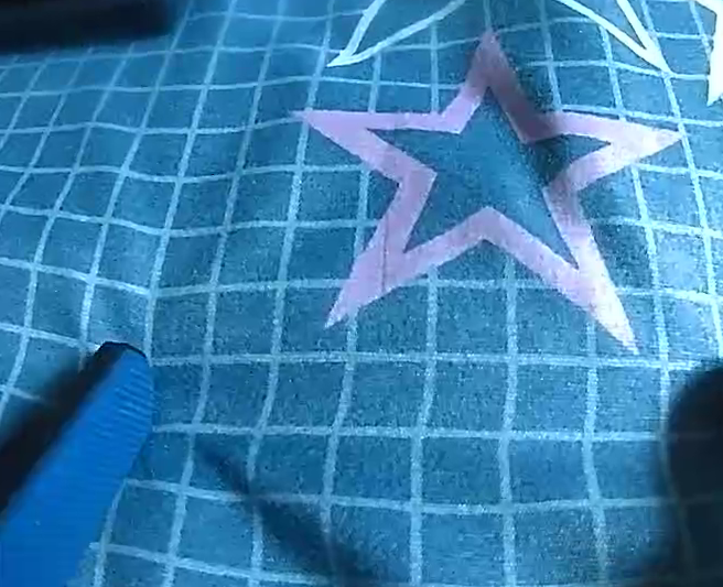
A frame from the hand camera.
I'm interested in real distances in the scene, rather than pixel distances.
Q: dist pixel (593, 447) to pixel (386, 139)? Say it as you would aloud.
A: seven centimetres
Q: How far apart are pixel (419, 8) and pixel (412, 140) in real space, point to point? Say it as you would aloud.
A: four centimetres
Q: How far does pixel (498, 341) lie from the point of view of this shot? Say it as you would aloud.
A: eleven centimetres
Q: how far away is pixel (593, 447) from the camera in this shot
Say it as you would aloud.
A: ten centimetres
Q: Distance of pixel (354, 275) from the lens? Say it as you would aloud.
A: twelve centimetres
